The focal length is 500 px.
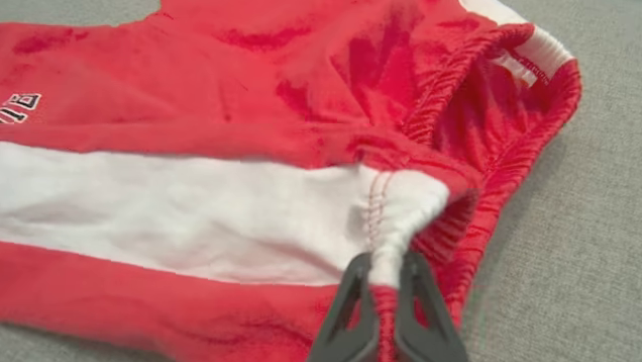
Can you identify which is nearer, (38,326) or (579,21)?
(38,326)

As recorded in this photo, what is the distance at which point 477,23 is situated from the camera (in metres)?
0.20

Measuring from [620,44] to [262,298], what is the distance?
237 mm

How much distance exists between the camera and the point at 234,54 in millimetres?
237

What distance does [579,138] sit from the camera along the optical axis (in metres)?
0.20

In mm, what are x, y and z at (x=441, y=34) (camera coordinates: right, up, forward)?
(49, 58, 200)

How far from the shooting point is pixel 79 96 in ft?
0.70

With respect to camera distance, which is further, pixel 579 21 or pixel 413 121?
pixel 579 21

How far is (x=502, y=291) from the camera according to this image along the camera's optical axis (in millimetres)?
147

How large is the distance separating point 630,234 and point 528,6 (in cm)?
17.8

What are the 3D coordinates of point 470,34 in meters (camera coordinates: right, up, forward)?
(0.059, 0.057, 0.195)

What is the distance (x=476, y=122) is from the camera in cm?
17.9

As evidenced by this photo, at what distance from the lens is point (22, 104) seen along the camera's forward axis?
0.23 metres

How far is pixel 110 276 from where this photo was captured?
0.470 ft

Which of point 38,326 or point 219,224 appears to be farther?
point 38,326

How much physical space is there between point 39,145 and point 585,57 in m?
0.24

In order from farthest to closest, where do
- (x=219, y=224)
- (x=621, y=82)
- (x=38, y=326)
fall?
1. (x=621, y=82)
2. (x=38, y=326)
3. (x=219, y=224)

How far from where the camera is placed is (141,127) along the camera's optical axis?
0.16 meters

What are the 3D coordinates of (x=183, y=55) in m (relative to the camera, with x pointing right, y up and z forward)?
(-0.060, 0.055, 0.233)

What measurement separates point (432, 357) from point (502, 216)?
11.2 cm

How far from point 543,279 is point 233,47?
0.17m

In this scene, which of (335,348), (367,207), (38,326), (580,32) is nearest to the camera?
(335,348)

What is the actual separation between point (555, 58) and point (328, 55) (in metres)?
0.08
